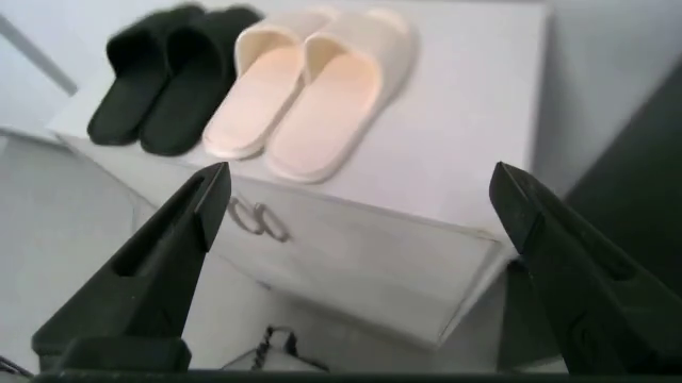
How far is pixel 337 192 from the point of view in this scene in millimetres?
346

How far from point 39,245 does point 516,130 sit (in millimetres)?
1622

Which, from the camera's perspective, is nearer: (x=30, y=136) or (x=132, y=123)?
(x=132, y=123)

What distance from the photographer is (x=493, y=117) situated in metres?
0.352

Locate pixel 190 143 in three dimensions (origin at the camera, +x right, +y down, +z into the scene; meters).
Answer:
(-0.172, -0.054, 0.397)

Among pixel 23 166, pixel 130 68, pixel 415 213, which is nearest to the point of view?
pixel 415 213

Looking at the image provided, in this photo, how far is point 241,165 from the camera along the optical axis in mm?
377

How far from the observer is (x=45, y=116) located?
1305 millimetres

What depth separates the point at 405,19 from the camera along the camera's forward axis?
0.421 m

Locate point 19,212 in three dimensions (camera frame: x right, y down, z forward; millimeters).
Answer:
(-1259, 89, 1349)

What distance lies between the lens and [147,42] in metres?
0.434

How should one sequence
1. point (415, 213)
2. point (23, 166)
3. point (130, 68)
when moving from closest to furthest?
point (415, 213)
point (130, 68)
point (23, 166)

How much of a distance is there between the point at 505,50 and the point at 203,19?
0.356 m

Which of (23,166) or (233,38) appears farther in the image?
(23,166)

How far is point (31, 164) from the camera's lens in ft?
4.684

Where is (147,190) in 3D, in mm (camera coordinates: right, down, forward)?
(-319, 2, 572)

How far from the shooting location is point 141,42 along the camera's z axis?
0.432 metres

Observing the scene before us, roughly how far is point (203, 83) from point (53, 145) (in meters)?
1.463

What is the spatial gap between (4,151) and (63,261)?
0.647 meters

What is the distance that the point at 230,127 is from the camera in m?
0.375

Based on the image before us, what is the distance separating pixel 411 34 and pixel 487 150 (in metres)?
0.174

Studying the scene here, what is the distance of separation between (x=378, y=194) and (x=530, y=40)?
252mm
